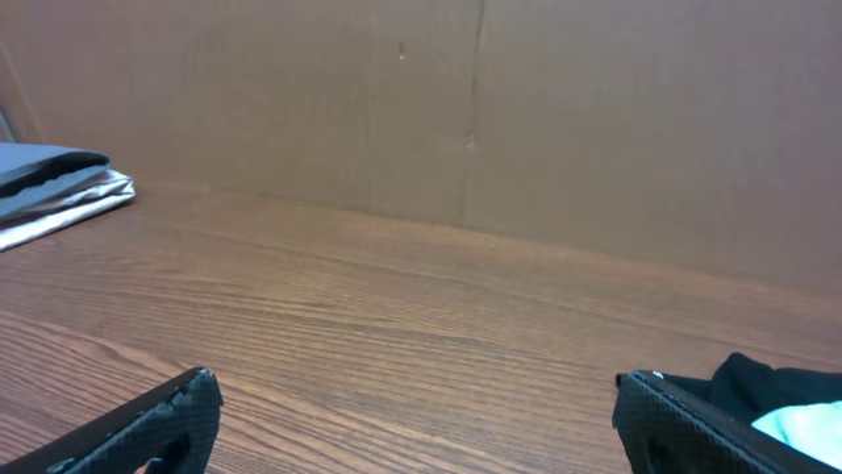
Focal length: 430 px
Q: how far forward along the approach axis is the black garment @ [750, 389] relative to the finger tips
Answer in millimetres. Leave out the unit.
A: 186
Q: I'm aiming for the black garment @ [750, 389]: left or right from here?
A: right
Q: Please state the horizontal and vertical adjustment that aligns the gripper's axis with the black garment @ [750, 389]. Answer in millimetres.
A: 264 right, 180 down
